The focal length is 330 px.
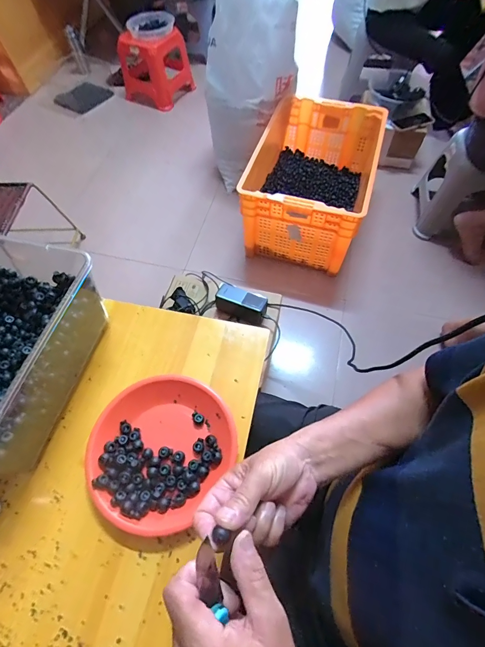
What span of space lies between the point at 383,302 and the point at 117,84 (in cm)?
183.5

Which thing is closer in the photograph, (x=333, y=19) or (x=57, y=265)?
(x=57, y=265)

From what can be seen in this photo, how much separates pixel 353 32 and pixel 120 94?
1460 millimetres

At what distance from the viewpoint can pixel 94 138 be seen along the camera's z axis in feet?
5.624

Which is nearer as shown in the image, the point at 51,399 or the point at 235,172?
the point at 51,399

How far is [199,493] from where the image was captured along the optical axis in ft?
1.378

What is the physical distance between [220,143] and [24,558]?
4.550 ft

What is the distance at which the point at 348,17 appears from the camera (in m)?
2.031

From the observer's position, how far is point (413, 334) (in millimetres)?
1146

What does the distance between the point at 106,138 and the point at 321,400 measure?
167.4 cm

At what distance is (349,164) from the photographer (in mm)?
1384

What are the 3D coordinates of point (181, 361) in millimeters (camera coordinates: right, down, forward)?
(-97, 60, 528)

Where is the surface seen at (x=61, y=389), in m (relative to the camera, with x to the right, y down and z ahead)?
(-0.253, 0.092, 0.462)

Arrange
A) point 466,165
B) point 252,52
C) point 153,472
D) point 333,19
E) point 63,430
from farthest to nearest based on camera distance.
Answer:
1. point 333,19
2. point 466,165
3. point 252,52
4. point 63,430
5. point 153,472

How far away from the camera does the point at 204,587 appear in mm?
269

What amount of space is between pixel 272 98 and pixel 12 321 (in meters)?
1.143

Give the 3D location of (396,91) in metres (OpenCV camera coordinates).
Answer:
(0.640, -0.966, 1.373)

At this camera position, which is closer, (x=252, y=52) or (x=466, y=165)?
(x=252, y=52)

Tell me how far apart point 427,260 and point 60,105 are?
194.8 centimetres

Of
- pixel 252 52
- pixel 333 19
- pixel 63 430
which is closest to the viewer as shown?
pixel 63 430

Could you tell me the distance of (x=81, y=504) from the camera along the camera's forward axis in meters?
0.432

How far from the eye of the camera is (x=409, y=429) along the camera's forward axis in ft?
1.231

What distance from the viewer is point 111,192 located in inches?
66.37
